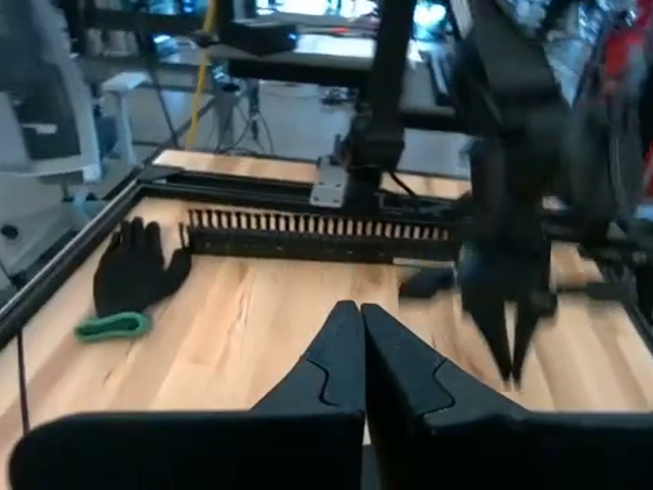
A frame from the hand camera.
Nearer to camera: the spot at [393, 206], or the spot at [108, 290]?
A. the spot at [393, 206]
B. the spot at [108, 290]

B

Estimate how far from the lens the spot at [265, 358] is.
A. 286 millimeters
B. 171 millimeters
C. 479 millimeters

C

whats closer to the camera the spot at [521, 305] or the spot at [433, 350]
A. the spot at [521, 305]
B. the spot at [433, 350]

B

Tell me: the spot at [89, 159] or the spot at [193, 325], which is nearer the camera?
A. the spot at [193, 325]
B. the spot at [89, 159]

A

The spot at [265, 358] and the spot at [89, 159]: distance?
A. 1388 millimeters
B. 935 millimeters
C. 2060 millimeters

A

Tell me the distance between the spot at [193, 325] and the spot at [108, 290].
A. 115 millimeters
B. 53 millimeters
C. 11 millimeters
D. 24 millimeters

A

